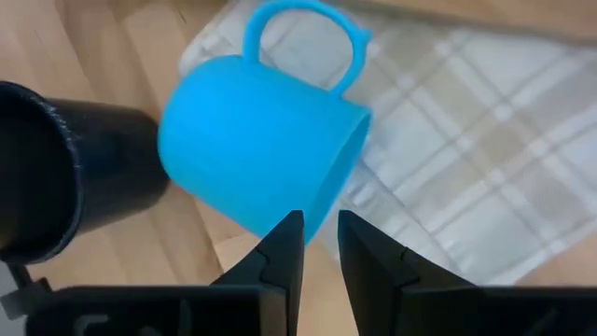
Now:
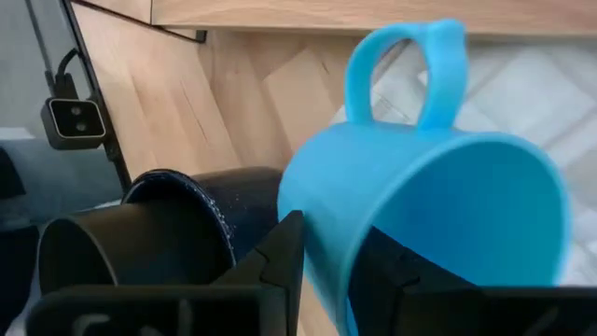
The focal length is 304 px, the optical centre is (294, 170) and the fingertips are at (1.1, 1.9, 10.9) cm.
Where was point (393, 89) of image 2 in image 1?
[232, 30]
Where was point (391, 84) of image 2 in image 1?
[231, 26]
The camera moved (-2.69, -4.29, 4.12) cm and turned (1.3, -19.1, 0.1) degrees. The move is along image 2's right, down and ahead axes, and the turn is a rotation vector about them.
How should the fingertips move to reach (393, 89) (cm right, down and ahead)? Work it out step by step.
In image 1: (232, 30)
Lens distortion: small
With the camera's turn undone = (232, 30) rotated by (-1.3, 19.1, -0.1) degrees = (334, 40)
Disparity in x = 334 - 393 = -59 px
Pixels from centre = 334 - 294 = 40 px
Depth = (focal length * move right - pixels from centre * move ahead) / disparity = (304 * (-2.69) - 40 * 4.12) / (-59) = (-817.76 - 164.8) / (-59) = -982.56 / (-59) = 16.7 cm
Right of the camera = (x - centre x) * depth / focal length = (393 - 294) * 16.7 / 304 = 5.4 cm
Down from the camera = (y - centre y) * depth / focal length = (89 - 170) * 16.7 / 304 = -4.4 cm
Offset = (right, down, depth) - fingertips = (5.4, -4.4, 16.7) - (1.1, 1.9, 10.9) = (4.3, -6.3, 5.8) cm
Between the fingers? no
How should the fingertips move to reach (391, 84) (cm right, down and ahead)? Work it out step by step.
In image 1: (231, 26)
Lens distortion: small
With the camera's turn undone = (231, 26) rotated by (-1.3, 19.1, -0.1) degrees = (333, 36)
Disparity in x = 333 - 391 = -58 px
Pixels from centre = 333 - 294 = 39 px
Depth = (focal length * move right - pixels from centre * move ahead) / disparity = (304 * (-2.69) - 39 * 4.12) / (-58) = (-817.76 - 160.68) / (-58) = -978.44 / (-58) = 16.9 cm
Right of the camera = (x - centre x) * depth / focal length = (391 - 294) * 16.9 / 304 = 5.4 cm
Down from the camera = (y - centre y) * depth / focal length = (84 - 170) * 16.9 / 304 = -4.8 cm
Offset = (right, down, depth) - fingertips = (5.4, -4.8, 16.9) - (1.1, 1.9, 10.9) = (4.3, -6.7, 6.0) cm
Between the fingers? no
